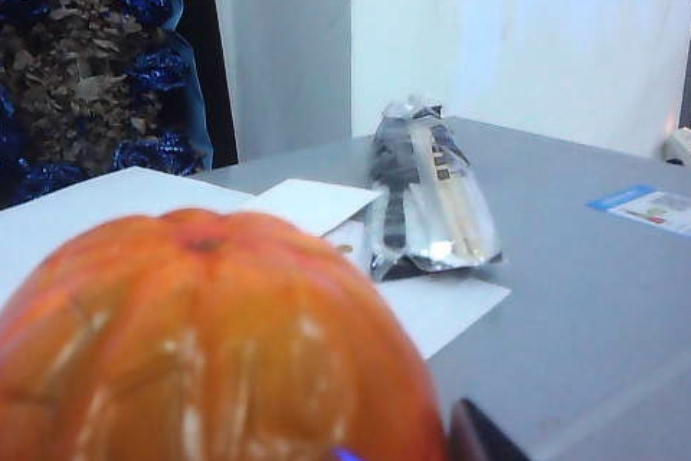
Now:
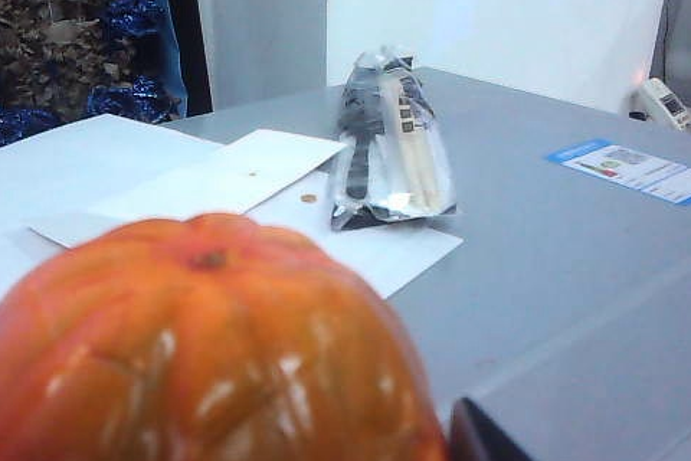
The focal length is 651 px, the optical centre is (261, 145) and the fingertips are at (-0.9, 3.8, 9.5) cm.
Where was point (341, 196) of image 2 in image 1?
[379, 245]
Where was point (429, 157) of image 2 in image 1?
[468, 204]
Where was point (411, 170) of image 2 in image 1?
[450, 218]
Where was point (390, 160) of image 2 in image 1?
[427, 208]
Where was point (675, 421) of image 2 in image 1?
out of view
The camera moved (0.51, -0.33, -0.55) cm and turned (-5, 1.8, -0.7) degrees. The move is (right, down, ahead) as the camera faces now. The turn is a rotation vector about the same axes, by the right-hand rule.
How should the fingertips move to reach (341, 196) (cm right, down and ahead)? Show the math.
Match in image 1: (379, 245)
Lens distortion: small
Without the rotation = (379, 245) rotated by (5, -1.8, 0.7) degrees = (356, 188)
Parallax in x = 356 - 341 = 15 px
Pixels from centre = 356 - 261 = 95 px
Depth = (focal length * move right - pixels from centre * move ahead) / parallax = (651 * 0.51 - 95 * (-0.55)) / 15 = (332.01 - (-52.25)) / 15 = 384.26 / 15 = 25.6 cm
Right of the camera = (x - centre x) * depth / focal length = (341 - 261) * 25.6 / 651 = 3.1 cm
Down from the camera = (y - centre y) * depth / focal length = (196 - 145) * 25.6 / 651 = 2.0 cm
From the fingertips = (right, down, depth) - fingertips = (3.1, 2.0, 25.6) - (-0.9, 3.8, 9.5) = (4.0, -1.8, 16.1) cm
Between the fingers? no
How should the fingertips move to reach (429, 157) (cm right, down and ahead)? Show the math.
Match in image 1: (468, 204)
Lens distortion: small
Without the rotation = (468, 204) rotated by (5, -1.8, 0.7) degrees = (444, 149)
Parallax in x = 444 - 429 = 15 px
Pixels from centre = 444 - 261 = 183 px
Depth = (focal length * move right - pixels from centre * move ahead) / parallax = (651 * 0.51 - 183 * (-0.55)) / 15 = (332.01 - (-100.65)) / 15 = 432.66 / 15 = 28.8 cm
Right of the camera = (x - centre x) * depth / focal length = (429 - 261) * 28.8 / 651 = 7.4 cm
Down from the camera = (y - centre y) * depth / focal length = (157 - 145) * 28.8 / 651 = 0.5 cm
From the fingertips = (right, down, depth) - fingertips = (7.4, 0.5, 28.8) - (-0.9, 3.8, 9.5) = (8.3, -3.3, 19.3) cm
Between the fingers? no
